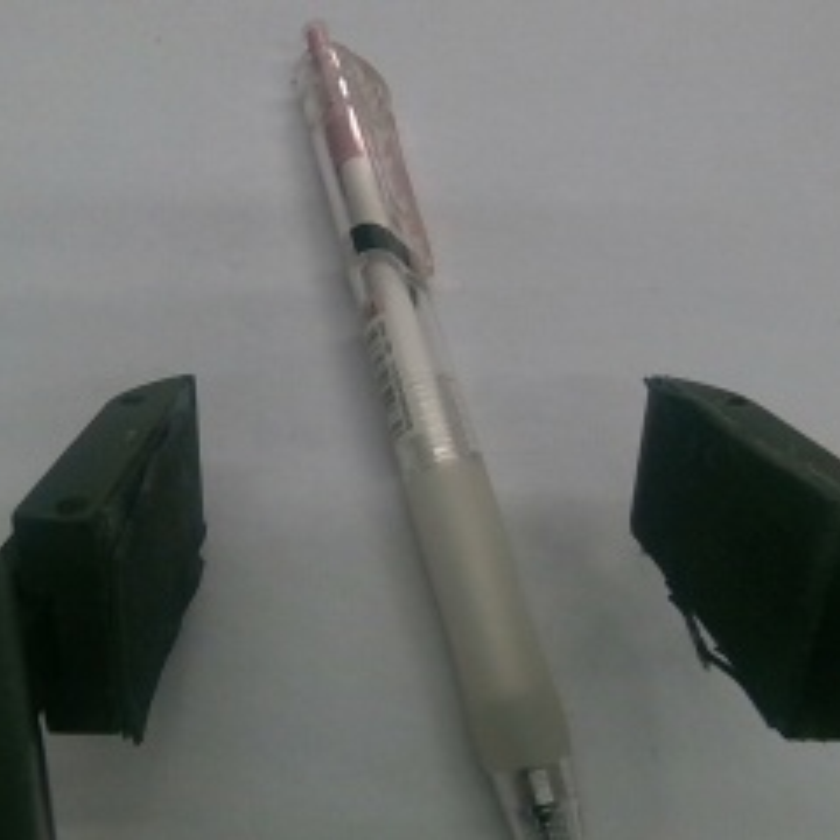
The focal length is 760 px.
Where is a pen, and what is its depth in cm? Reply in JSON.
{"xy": [509, 698], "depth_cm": 10.0}
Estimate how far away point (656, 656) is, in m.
0.110
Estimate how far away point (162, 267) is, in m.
0.135
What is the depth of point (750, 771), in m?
0.103
